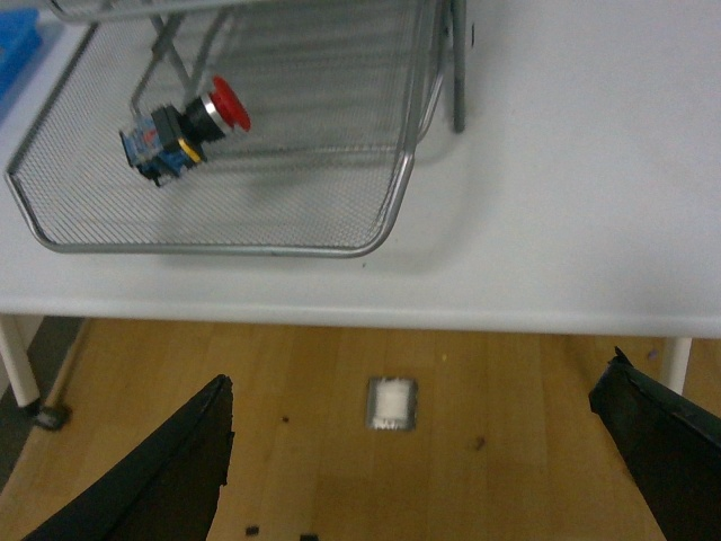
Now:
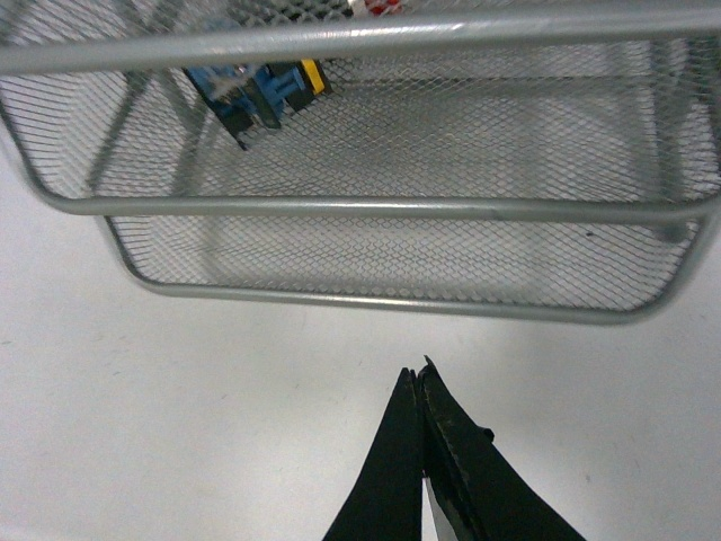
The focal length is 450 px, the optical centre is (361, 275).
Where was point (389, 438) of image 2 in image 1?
on the gripper
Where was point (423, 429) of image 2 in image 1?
on the gripper
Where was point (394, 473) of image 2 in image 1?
on the gripper
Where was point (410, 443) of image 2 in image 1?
on the gripper
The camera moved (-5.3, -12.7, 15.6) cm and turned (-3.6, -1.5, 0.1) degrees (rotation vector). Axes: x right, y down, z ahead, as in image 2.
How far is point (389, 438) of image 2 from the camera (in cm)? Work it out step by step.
Same point in image 1: it moves with the camera, so can't triangulate
Estimated depth ≈ 7.7 cm
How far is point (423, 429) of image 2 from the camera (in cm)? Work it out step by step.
Same point in image 1: it moves with the camera, so can't triangulate
Estimated depth ≈ 8.0 cm
